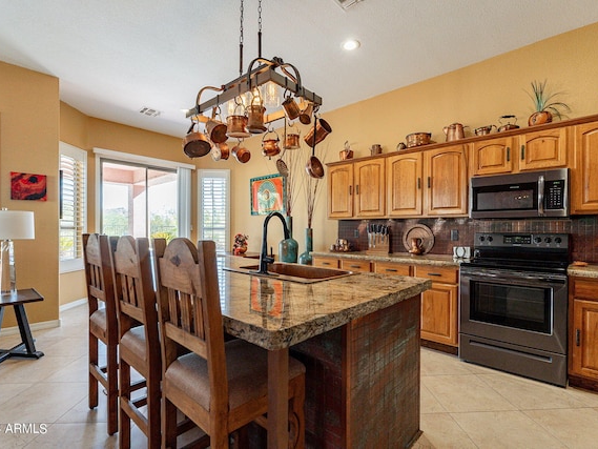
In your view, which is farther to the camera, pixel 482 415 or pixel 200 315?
pixel 482 415

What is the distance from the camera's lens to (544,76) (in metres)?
2.82

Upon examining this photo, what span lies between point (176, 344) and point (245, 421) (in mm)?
477

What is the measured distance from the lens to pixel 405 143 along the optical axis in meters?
3.68

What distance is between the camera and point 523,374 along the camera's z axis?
2.46m

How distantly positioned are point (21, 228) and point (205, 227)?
3236 mm

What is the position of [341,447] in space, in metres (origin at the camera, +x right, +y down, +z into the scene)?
(0.17, 0.91, 1.27)

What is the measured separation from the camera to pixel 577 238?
103 inches

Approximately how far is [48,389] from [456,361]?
3327 millimetres

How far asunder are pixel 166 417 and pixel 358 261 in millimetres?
2546

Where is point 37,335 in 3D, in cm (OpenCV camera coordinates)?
(-283, 120, 345)

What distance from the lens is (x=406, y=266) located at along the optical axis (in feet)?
10.2

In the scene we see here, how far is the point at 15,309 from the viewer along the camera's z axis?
9.44ft

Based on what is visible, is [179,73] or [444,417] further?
[179,73]

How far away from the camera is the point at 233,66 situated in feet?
11.0

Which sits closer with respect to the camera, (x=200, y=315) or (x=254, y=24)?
(x=200, y=315)

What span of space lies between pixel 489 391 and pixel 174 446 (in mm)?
2189

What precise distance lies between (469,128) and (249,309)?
3192 millimetres

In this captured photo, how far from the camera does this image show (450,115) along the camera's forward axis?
134 inches

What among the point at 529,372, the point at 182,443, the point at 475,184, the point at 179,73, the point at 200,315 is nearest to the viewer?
the point at 200,315

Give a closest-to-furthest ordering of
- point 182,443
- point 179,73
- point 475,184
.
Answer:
point 182,443 < point 475,184 < point 179,73

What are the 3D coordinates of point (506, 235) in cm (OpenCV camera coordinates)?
(199, 10, 293)

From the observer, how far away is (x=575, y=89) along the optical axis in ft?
8.75
